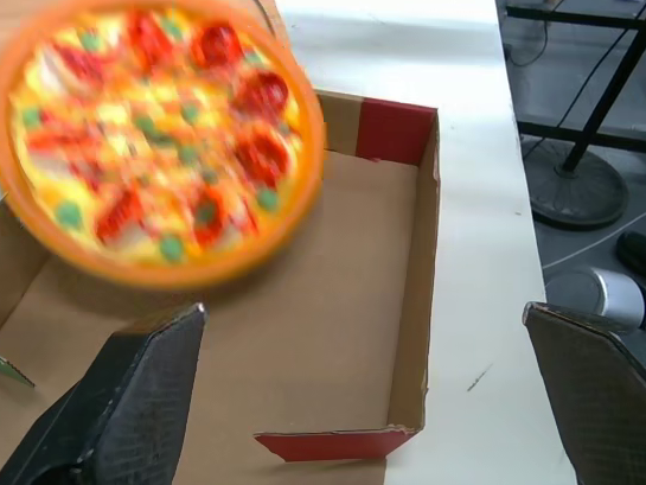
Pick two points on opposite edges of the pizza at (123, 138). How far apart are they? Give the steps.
Real size ≈ 14.1 cm
Endpoints: (13, 144), (298, 129)
Size in the image = √((298 - 13)² + (144 - 129)²) = 285 px
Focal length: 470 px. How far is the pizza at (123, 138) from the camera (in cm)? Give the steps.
Depth = focal length · real size / size in the image = 470 · 14.1 / 285 = 23.3 cm
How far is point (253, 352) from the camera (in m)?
0.237
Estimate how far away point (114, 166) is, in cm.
23.1
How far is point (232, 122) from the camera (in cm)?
25.0
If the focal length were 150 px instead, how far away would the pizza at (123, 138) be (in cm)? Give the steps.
Depth = focal length · real size / size in the image = 150 · 14.1 / 285 = 7.4 cm
